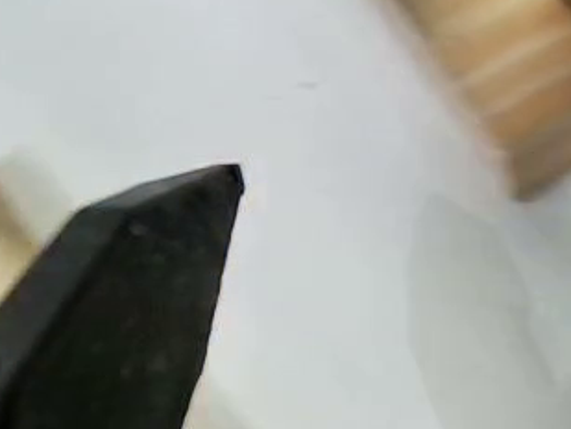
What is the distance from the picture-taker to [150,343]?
0.245ft

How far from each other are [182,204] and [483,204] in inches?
3.82

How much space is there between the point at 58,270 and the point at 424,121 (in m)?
0.13

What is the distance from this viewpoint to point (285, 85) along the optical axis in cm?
19.5

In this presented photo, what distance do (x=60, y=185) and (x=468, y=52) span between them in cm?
15.3

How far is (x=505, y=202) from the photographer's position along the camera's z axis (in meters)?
0.15

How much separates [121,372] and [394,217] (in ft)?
0.34

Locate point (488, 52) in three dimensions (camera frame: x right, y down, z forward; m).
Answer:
(0.056, -0.045, 0.145)

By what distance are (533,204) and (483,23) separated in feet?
0.18

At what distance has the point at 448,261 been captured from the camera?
0.15m

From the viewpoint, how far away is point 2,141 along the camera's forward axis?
245 mm

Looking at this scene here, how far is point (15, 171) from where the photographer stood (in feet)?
0.76

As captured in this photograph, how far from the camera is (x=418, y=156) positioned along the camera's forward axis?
16.4cm

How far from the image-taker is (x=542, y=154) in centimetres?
13.8

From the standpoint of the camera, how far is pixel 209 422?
6.31 inches

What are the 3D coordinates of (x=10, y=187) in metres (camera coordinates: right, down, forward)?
(-0.101, -0.011, 0.230)

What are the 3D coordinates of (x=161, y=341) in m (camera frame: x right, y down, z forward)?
(-0.015, 0.016, 0.077)
